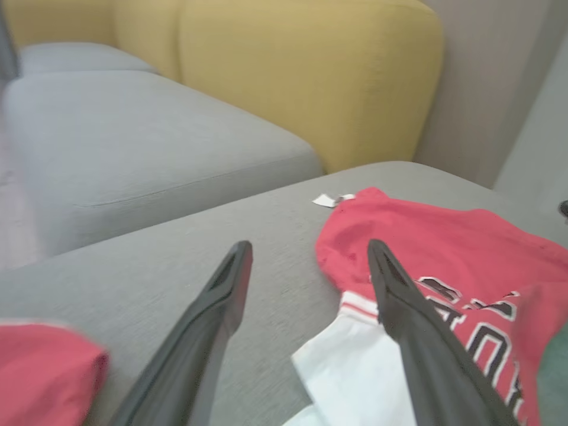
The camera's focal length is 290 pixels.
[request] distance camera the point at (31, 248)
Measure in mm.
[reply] 821mm.
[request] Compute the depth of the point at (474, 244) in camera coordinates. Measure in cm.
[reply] 31.4cm.
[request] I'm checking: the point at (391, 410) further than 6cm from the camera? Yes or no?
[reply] Yes.
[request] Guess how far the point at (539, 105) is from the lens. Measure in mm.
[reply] 795mm.
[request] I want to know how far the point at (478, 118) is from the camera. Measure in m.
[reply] 0.725m.
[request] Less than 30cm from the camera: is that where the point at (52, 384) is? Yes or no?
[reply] Yes.
